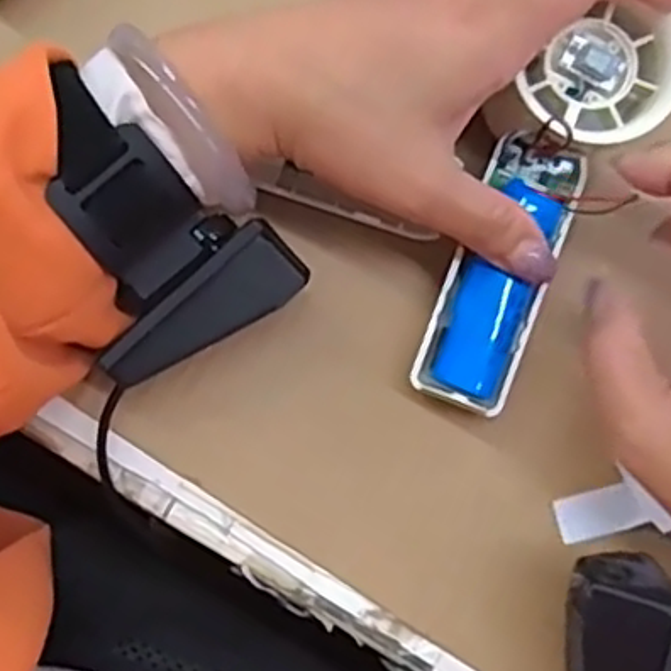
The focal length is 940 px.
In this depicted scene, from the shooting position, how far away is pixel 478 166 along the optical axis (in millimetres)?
337

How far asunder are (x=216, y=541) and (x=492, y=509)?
3.82 inches

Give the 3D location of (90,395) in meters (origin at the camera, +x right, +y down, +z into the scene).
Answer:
(-0.087, 0.021, 0.331)

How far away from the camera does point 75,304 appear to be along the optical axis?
281mm

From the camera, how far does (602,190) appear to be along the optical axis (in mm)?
339

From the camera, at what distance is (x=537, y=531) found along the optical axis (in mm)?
341

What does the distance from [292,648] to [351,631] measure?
0.102 m

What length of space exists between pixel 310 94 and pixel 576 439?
0.156 metres

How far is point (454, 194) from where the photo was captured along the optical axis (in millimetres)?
293

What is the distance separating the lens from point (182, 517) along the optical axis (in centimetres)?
33.4

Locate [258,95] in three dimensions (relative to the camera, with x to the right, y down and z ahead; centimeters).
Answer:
(-2.3, -7.1, 27.1)

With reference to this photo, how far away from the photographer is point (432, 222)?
0.973 ft

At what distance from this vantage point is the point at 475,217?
11.85 inches

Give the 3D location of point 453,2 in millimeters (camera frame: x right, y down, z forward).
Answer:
(36, -104, 289)

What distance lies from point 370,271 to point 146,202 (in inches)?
3.85

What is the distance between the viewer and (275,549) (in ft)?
1.105

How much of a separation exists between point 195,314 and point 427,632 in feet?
0.453
